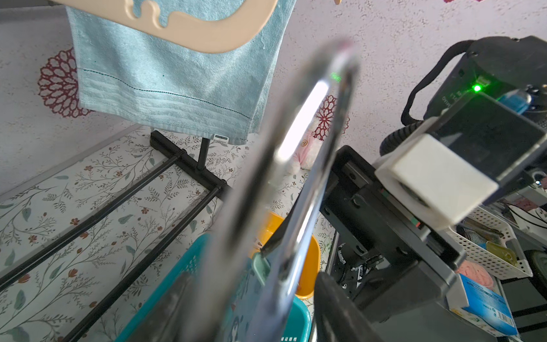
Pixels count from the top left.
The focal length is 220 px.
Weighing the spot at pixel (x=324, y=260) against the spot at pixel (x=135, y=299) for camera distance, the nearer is the spot at pixel (x=135, y=299).
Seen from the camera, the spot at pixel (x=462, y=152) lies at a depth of 8.1cm.
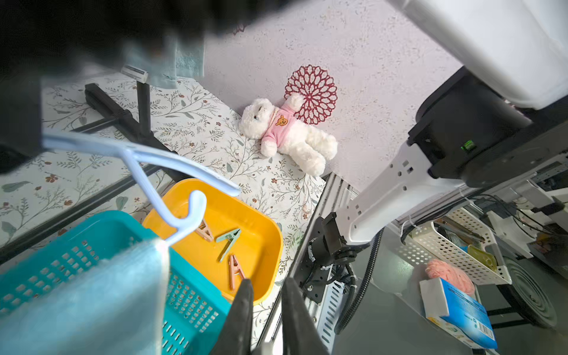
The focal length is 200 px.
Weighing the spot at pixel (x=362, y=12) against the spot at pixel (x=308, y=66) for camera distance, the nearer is the spot at pixel (x=362, y=12).
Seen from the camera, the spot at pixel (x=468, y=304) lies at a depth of 51.6cm.
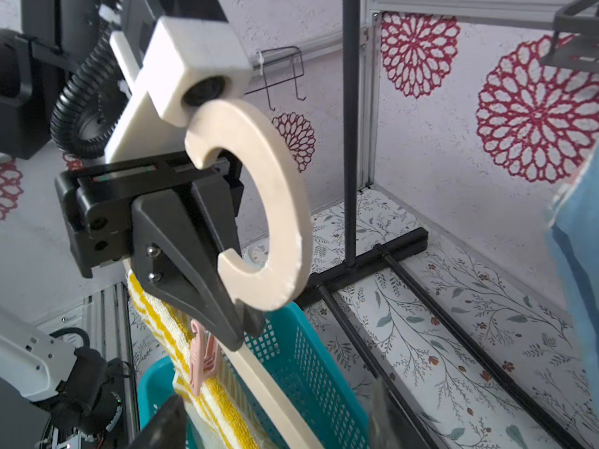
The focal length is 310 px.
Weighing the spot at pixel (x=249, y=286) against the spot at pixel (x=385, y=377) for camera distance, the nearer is the spot at pixel (x=249, y=286).
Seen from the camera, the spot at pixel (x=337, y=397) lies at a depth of 41.2cm.
